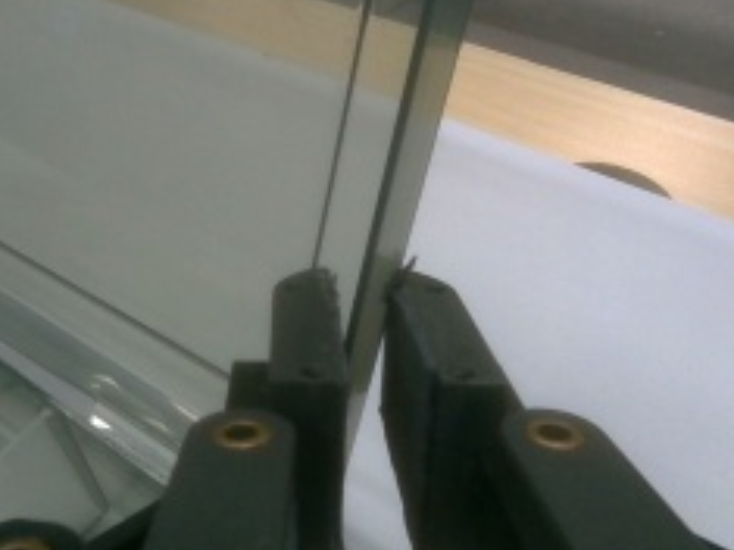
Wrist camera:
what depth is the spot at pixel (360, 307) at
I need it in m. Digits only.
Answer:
0.095
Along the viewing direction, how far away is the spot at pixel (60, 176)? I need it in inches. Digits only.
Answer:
4.9
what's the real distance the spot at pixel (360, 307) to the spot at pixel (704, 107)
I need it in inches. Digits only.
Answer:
66.9
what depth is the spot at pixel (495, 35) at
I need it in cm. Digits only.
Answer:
177.5
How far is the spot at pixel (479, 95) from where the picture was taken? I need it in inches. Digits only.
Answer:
12.7
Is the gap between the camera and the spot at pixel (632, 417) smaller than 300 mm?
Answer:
yes
